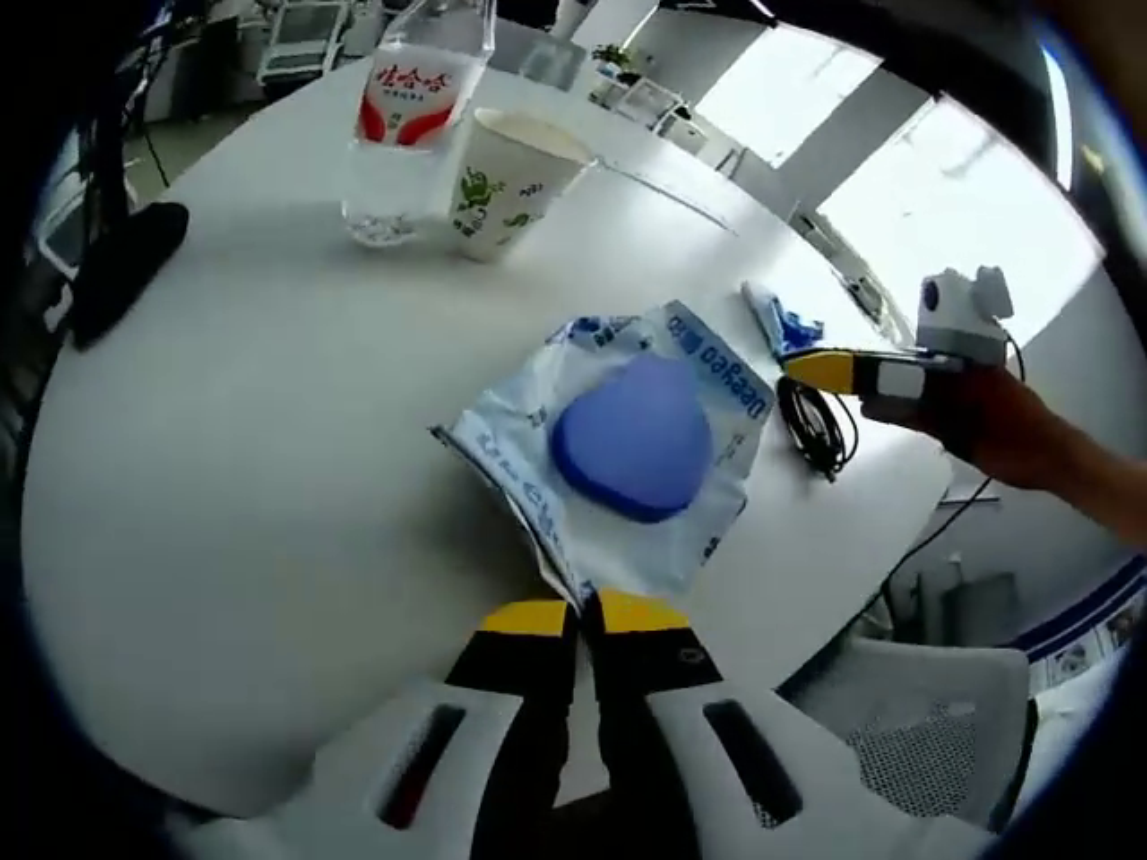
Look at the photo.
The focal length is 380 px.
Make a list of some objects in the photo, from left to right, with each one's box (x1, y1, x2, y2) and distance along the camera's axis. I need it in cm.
1. paper cup: [448, 108, 593, 262], 15.0 cm
2. blue silicone object: [550, 355, 713, 523], 16.3 cm
3. black coiled cable: [776, 376, 858, 482], 31.6 cm

